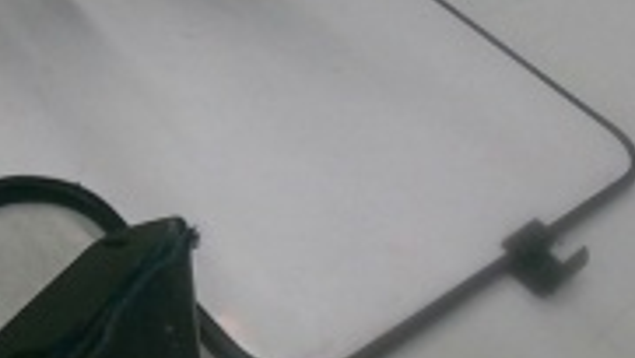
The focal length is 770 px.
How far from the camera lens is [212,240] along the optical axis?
0.180 m

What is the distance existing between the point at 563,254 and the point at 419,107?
6.5cm

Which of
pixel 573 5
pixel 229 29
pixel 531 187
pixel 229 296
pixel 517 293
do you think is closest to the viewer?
pixel 229 296

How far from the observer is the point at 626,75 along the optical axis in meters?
0.289

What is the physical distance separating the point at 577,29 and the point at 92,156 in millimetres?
205

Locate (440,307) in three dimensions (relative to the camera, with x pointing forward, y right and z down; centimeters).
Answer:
(17.8, 2.9, 3.1)

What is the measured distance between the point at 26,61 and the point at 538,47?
0.586ft

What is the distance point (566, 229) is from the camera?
209 mm

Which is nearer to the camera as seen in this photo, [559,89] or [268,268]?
[268,268]

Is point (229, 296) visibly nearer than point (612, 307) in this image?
Yes

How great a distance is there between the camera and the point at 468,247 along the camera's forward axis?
0.637ft

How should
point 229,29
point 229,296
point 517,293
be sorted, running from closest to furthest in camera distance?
1. point 229,296
2. point 517,293
3. point 229,29

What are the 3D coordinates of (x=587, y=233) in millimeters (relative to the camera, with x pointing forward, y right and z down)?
(214, 79, 16)

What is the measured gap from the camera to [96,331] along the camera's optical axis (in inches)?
2.92

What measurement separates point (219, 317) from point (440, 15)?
0.531 ft

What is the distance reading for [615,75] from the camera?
0.287 metres

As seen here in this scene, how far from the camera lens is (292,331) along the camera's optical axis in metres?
0.165

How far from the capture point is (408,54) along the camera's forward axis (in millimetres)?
257

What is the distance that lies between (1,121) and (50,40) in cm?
3.6

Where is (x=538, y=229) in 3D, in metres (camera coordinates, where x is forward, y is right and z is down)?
(0.201, 0.060, 0.014)

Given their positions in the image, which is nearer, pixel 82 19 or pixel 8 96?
pixel 8 96

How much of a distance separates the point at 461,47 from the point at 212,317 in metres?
0.149

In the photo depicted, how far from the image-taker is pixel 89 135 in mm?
197
